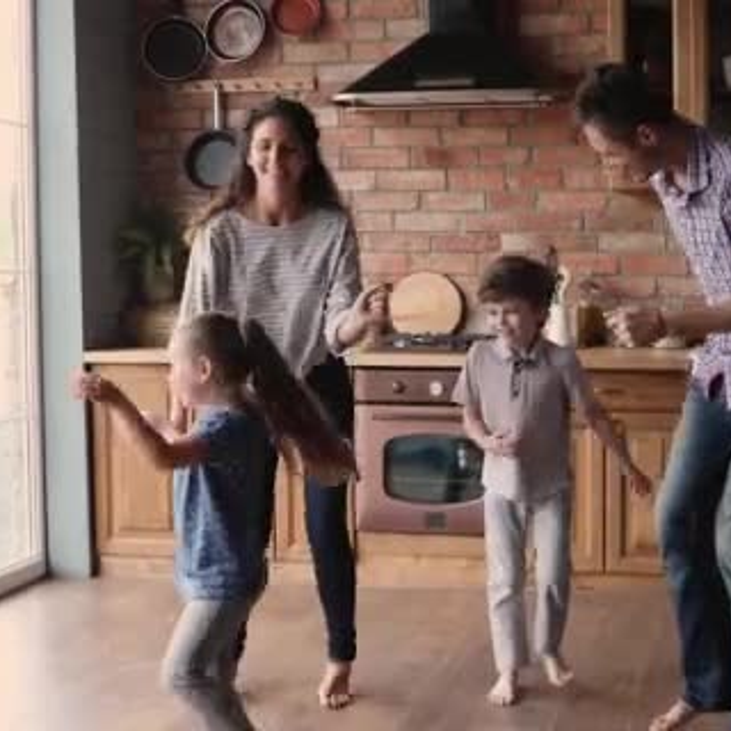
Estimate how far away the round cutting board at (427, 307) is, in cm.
532.4
